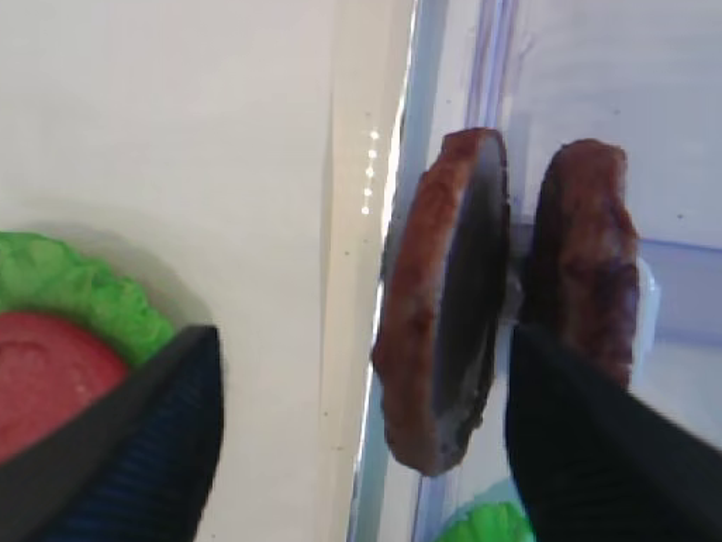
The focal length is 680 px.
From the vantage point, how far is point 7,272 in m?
0.242

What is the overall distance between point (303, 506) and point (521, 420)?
0.172 metres

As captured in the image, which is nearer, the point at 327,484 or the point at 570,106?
the point at 570,106

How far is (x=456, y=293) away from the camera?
0.160m

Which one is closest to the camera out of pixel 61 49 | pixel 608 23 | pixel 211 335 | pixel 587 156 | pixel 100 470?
pixel 100 470

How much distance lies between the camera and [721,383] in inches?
9.33

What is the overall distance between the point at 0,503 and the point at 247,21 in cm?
19.8

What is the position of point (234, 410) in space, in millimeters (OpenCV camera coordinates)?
(-47, 52, 262)

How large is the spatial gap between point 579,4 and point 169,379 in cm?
18.7

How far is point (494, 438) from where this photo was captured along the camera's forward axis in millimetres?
253

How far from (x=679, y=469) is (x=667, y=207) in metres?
0.173

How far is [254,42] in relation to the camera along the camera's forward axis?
0.235m

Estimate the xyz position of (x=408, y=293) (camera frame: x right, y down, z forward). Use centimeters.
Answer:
(1.0, 0.5, 14.8)

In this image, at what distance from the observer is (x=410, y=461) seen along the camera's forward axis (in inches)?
6.56

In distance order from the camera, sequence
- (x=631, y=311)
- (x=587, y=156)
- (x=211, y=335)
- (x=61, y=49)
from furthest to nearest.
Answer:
(x=61, y=49) > (x=587, y=156) > (x=631, y=311) > (x=211, y=335)

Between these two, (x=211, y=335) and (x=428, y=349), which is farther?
(x=428, y=349)

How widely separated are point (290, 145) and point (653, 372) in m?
0.148

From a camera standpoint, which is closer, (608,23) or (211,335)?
(211,335)

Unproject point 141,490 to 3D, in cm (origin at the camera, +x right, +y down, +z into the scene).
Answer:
(-2.6, 2.6, 8.4)

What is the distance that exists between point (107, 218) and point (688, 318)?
20.8cm

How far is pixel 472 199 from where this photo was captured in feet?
0.537

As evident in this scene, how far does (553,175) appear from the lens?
0.585 feet

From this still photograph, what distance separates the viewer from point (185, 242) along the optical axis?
252 mm
